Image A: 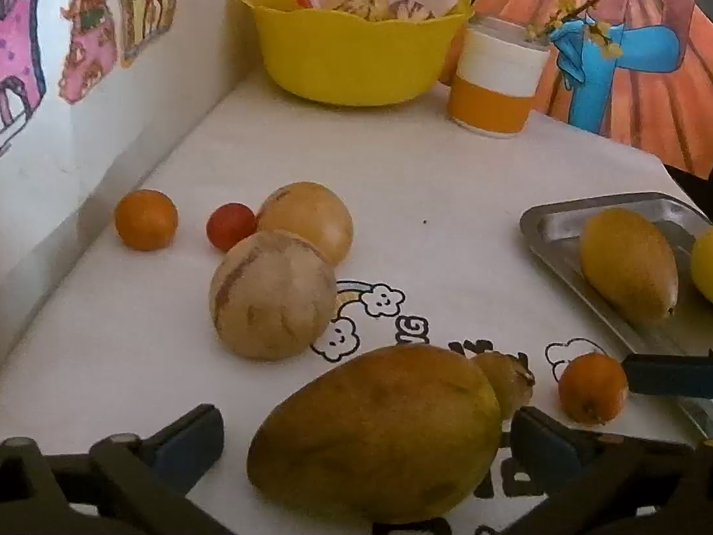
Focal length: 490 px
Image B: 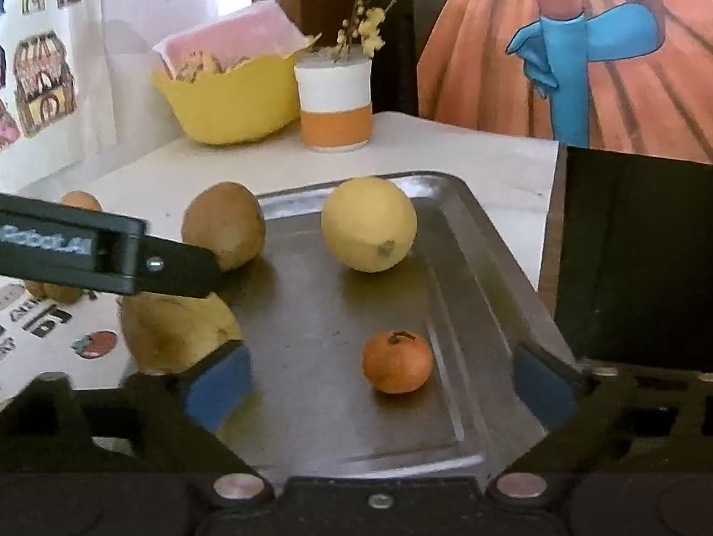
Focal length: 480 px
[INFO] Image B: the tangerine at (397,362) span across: 3 cm
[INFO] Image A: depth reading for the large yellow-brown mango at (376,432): 12 cm
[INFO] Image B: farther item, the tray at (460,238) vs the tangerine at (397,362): the tray
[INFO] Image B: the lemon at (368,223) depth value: 27 cm
